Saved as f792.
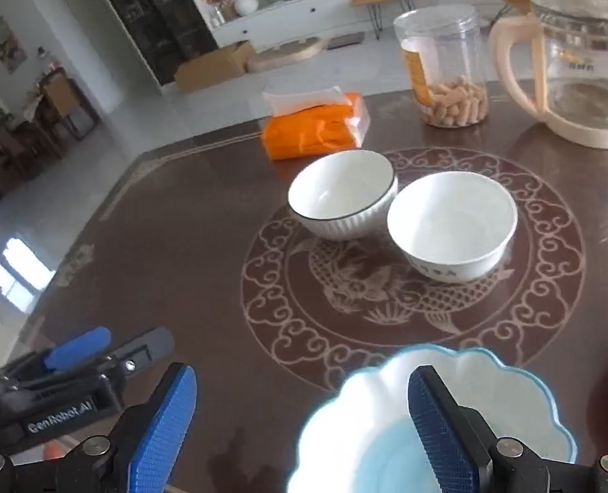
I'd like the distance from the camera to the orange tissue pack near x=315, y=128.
506 mm.
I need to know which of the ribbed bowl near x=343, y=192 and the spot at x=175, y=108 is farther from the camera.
The spot at x=175, y=108.
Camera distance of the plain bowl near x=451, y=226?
328 mm.
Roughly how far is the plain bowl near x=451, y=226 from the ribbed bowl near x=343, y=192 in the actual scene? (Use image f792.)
124 mm.
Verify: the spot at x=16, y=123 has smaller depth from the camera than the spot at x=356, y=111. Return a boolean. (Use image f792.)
False
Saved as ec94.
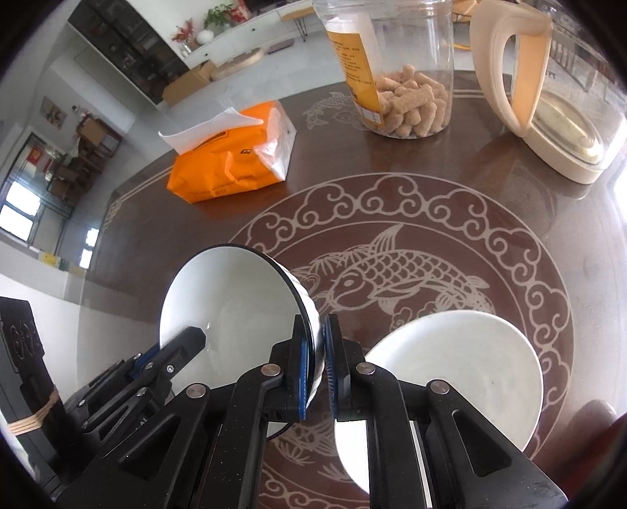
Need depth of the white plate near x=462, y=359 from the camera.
103 mm.
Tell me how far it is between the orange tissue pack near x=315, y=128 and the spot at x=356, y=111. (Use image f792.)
61 mm.
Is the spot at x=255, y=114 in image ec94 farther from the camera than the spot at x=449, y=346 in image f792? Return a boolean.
False
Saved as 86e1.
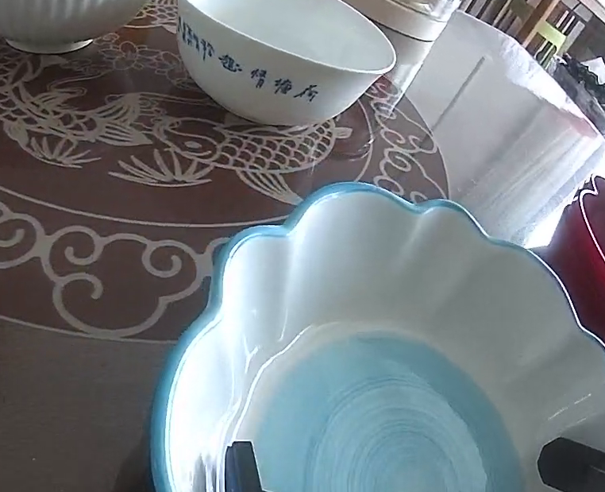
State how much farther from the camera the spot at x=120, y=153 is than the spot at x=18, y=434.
81 mm.
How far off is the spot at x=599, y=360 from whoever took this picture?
152 mm.
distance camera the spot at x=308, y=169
230 mm.
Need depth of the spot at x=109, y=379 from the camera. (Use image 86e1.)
130 mm.
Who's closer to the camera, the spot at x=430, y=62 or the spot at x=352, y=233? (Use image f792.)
The spot at x=352, y=233.
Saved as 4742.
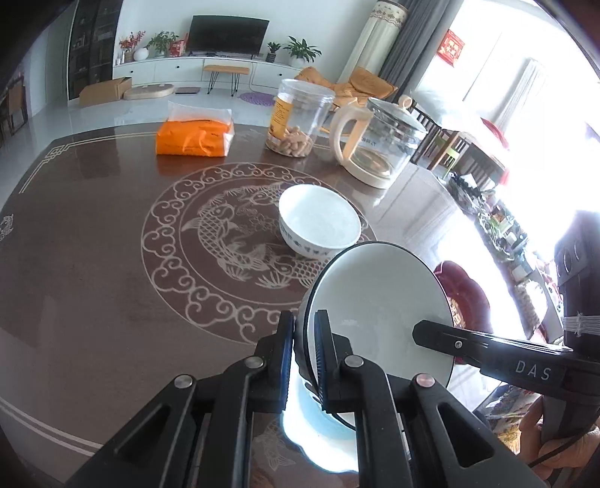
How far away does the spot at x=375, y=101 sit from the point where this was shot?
377 mm.
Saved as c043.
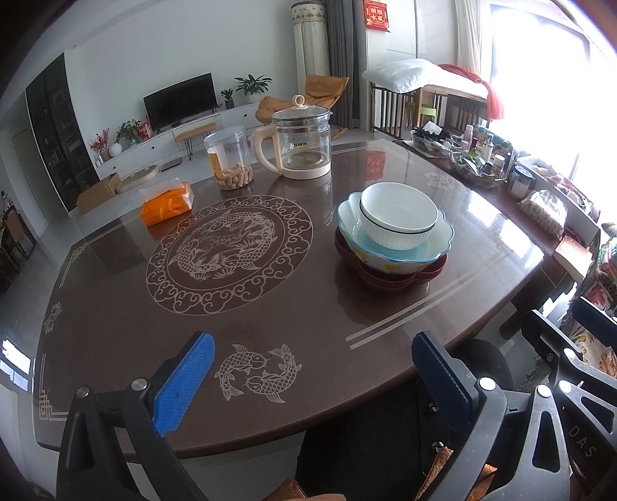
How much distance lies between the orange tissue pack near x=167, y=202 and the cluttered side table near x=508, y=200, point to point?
1068 mm.
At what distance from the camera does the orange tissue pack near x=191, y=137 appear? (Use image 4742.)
335 mm.
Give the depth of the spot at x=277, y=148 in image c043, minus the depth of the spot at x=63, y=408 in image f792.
411 mm.
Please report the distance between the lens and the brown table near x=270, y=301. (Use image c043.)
345 mm.
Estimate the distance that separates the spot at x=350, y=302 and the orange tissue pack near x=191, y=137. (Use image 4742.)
387 mm.
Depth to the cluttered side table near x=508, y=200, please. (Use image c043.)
607 mm.
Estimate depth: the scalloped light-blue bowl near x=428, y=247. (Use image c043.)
296 mm.
